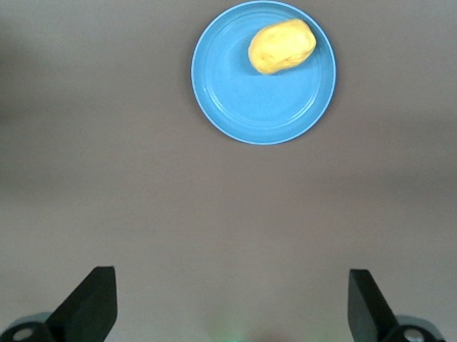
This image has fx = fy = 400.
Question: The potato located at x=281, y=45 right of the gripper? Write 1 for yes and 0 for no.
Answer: 1

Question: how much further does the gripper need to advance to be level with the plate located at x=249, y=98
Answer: I'd say 41.3 cm.

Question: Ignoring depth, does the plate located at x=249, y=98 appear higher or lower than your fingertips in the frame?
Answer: In the frame, the plate located at x=249, y=98 appears higher than the fingertips.

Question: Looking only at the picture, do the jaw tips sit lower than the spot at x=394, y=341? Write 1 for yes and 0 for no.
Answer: 0.

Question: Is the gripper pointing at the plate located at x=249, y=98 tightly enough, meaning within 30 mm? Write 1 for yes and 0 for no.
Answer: 0

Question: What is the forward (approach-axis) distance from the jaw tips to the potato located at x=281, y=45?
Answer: Estimated 35.9 cm.

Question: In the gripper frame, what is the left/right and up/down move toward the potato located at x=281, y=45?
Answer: The gripper should go 3.9 cm to the right and 13.3 cm up.

